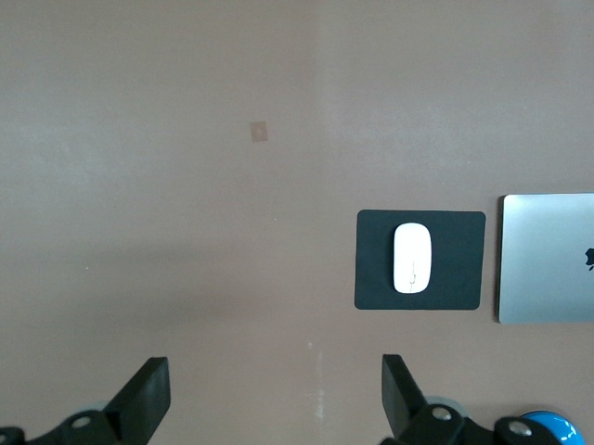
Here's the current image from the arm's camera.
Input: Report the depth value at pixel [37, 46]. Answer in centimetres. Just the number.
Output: 52.5
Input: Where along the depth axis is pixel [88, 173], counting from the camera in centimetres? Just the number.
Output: 55.0
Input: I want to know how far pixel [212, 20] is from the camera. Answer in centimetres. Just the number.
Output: 52.6
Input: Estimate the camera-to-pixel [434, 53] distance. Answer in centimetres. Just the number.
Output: 53.9
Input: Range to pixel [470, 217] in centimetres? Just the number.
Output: 57.3
